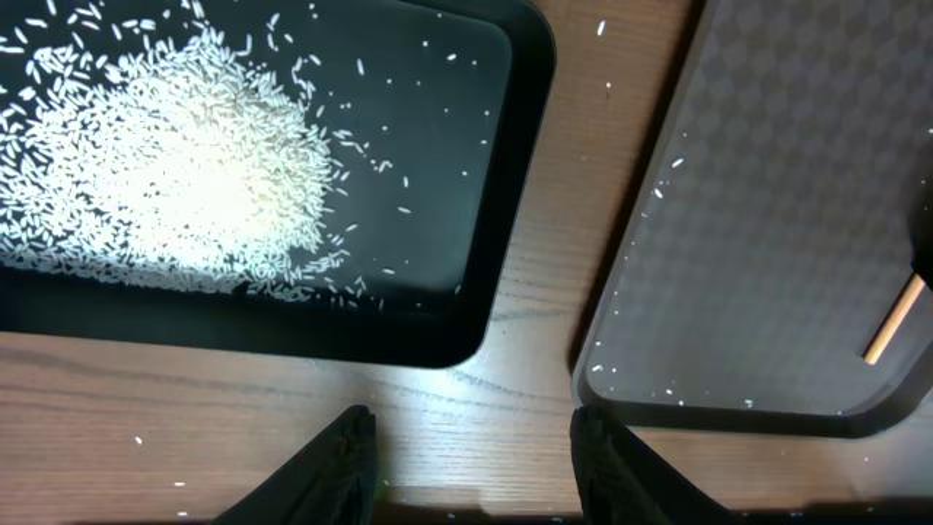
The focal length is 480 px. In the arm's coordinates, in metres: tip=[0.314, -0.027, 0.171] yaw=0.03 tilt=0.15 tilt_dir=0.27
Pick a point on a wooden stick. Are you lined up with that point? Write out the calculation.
Wooden stick: at (885, 328)
Where the gripper would land: (421, 191)
Error right in the image ≈ 0.338 m
Error up in the image ≈ -0.114 m
Image right, in the arm's axes = (cos(yaw), sin(yaw)) = (cos(0.03), sin(0.03)) = (1.000, 0.030)
Image up, in the arm's axes = (-sin(yaw), cos(yaw)) = (-0.030, 1.000)
Move = error right × image right + error up × image up = 0.338 × (1.000, 0.030) + (-0.114) × (-0.030, 1.000) = (0.341, -0.104) m
Goal = tip + move = (0.314, -0.027) + (0.341, -0.104) = (0.655, -0.131) m
Length of the move = √(0.341² + (-0.104)²) = 0.357 m
Lined up (within 0.02 m)? 0.357 ≥ 0.02, so no
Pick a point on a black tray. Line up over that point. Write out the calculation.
Black tray: at (442, 245)
Where the gripper would land: (421, 191)
Error right in the image ≈ 0.011 m
Error up in the image ≈ -0.032 m
Image right, in the arm's axes = (cos(yaw), sin(yaw)) = (cos(0.03), sin(0.03)) = (1.000, 0.030)
Image up, in the arm's axes = (-sin(yaw), cos(yaw)) = (-0.030, 1.000)
Move = error right × image right + error up × image up = 0.011 × (1.000, 0.030) + (-0.032) × (-0.030, 1.000) = (0.012, -0.032) m
Goal = tip + move = (0.314, -0.027) + (0.012, -0.032) = (0.326, -0.059) m
Length of the move = √(0.012² + (-0.032)²) = 0.034 m
Lined up before the move (within 0.02 m)? 0.034 ≥ 0.02, so no
